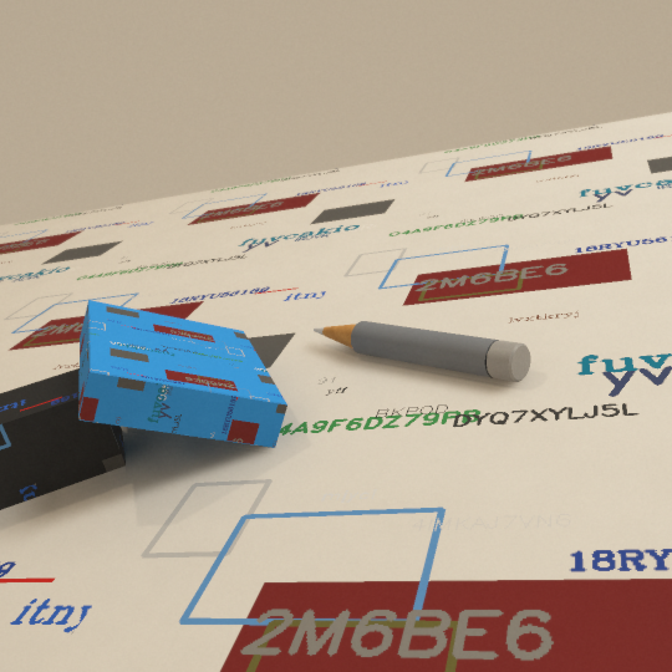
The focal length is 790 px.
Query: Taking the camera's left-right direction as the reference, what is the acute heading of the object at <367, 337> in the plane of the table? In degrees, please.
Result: 44°
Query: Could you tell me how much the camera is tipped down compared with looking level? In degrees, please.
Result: 22°
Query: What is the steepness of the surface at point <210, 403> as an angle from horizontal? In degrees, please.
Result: 90°
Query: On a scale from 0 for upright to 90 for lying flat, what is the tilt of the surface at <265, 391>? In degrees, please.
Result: 59°
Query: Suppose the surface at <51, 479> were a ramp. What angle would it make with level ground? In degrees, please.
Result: 90°
